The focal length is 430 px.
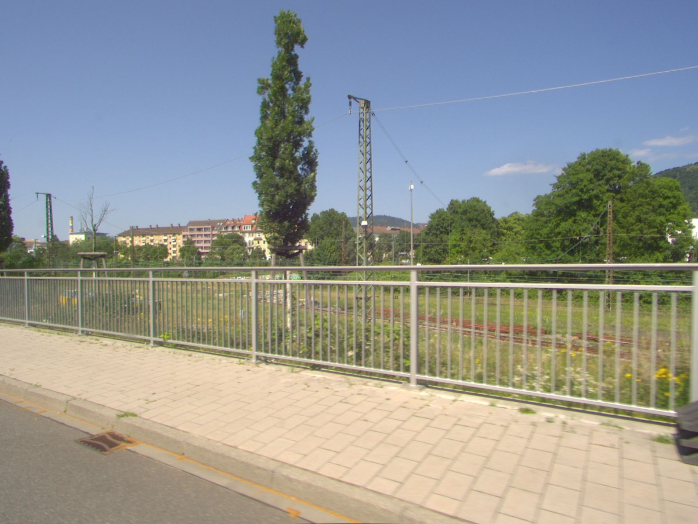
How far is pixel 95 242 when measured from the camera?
39.2 ft

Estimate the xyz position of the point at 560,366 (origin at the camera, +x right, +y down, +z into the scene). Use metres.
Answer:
(15.70, 7.42, 31.82)

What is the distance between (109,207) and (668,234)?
261 feet

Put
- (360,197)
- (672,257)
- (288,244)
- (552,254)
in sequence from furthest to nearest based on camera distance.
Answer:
(552,254), (672,257), (360,197), (288,244)

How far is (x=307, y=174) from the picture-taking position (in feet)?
27.1

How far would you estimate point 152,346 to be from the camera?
7235mm

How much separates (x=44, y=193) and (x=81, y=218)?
48966 mm

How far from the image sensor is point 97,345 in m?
7.51

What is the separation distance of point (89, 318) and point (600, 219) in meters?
79.4

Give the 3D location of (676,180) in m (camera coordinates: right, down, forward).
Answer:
(51.00, -12.14, 67.32)

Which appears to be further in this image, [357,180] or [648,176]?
[648,176]

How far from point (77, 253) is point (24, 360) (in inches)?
233

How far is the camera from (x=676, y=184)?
221 feet

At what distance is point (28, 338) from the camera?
8.30 metres

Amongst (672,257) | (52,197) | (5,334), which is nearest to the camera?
(5,334)

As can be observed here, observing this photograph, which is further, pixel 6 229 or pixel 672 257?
pixel 672 257

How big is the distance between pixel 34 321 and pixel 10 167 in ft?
30.7

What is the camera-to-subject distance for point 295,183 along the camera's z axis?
770 centimetres

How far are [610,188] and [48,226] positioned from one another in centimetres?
8374

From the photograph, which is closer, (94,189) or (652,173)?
(94,189)

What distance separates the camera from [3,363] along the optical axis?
6295mm

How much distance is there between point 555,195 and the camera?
263 feet

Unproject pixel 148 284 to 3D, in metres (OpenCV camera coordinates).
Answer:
(-3.49, 0.37, 7.43)
